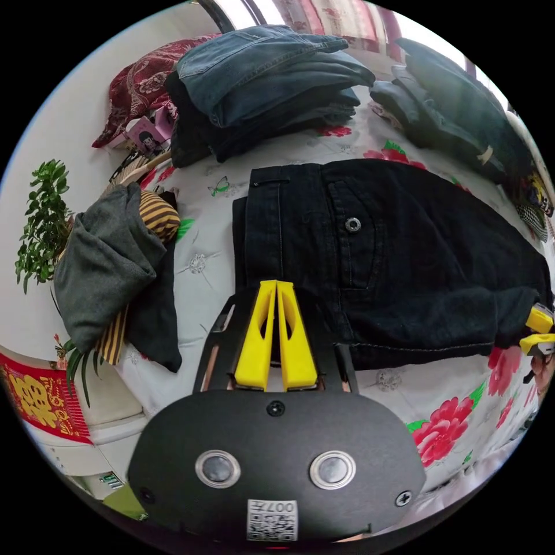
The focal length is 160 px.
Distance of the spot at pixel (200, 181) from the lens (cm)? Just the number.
30.2
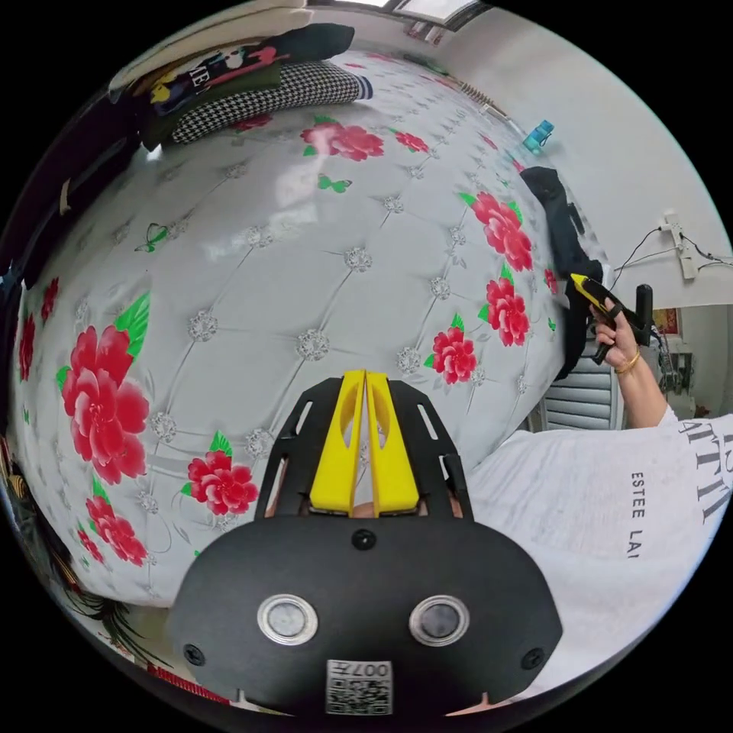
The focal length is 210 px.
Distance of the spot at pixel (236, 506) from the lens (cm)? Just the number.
20.4
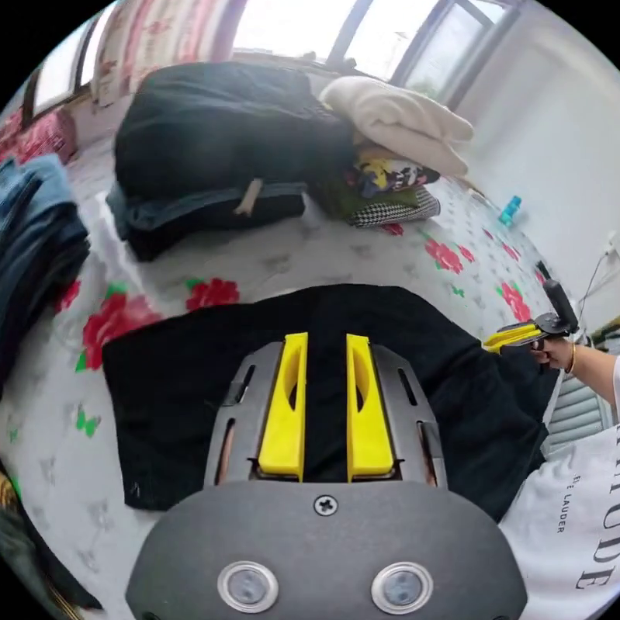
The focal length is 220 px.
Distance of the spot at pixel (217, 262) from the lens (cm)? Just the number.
42.3
